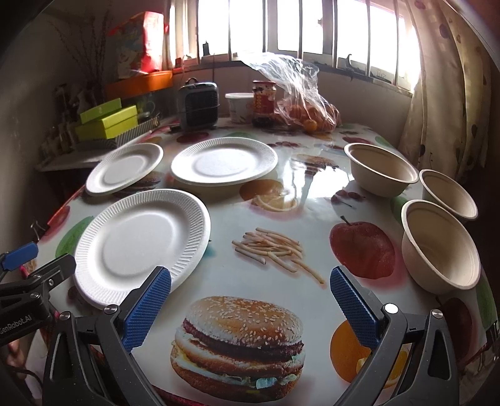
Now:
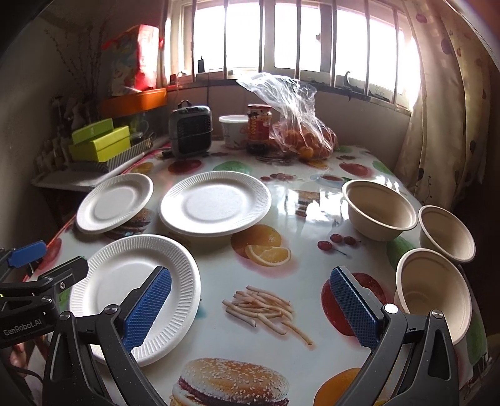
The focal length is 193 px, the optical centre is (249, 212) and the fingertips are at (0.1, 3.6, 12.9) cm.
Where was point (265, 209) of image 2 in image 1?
[272, 165]
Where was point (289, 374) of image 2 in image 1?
[302, 313]
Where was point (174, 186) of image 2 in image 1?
[183, 150]
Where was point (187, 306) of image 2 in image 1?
[195, 247]
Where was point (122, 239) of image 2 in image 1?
[133, 195]
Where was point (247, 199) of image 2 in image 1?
[254, 158]
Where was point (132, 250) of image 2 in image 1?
[142, 204]
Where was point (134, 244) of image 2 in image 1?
[145, 198]
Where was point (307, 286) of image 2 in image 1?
[315, 229]
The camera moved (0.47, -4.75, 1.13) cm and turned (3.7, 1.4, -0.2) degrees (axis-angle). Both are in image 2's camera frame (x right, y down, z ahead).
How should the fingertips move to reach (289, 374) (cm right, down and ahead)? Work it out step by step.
Match in image 1: (302, 313)
Lens distortion: too large to triangulate
Depth ≈ 11.4 cm
Right of the camera ≈ 3.3 cm
Down from the camera ≈ 13.4 cm
From the fingertips = (right, down, depth) - fingertips = (3.3, 13.4, 11.4) - (0.1, 3.6, 12.9) = (3.2, 9.8, -1.5) cm
Between the fingers? no
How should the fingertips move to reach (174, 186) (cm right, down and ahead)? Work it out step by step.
Match in image 1: (183, 150)
Lens distortion: too large to triangulate
Depth ≈ 31.9 cm
Right of the camera ≈ -13.3 cm
Down from the camera ≈ -4.5 cm
From the fingertips = (right, down, depth) - fingertips = (-13.3, -4.5, 31.9) - (0.1, 3.6, 12.9) = (-13.4, -8.1, 19.0) cm
Between the fingers? no
